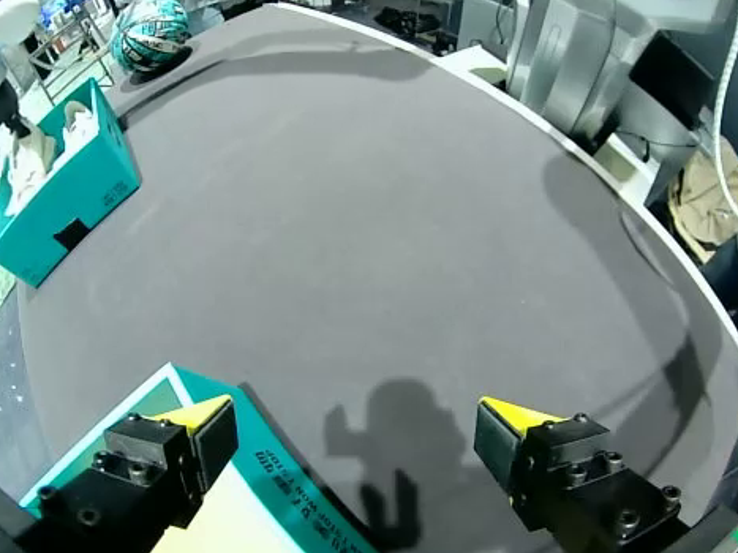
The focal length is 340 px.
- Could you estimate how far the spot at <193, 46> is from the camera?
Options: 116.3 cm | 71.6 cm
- 71.6 cm
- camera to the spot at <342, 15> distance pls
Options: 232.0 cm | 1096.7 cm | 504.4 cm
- 232.0 cm
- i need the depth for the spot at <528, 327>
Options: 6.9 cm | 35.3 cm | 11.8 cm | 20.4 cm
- 35.3 cm
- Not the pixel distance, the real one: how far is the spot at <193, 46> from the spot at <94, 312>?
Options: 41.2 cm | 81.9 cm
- 81.9 cm
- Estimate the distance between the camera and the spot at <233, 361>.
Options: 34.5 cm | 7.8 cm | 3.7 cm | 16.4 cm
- 34.5 cm
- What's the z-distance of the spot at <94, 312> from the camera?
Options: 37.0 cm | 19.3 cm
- 37.0 cm
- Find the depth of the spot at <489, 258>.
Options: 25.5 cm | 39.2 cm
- 39.2 cm
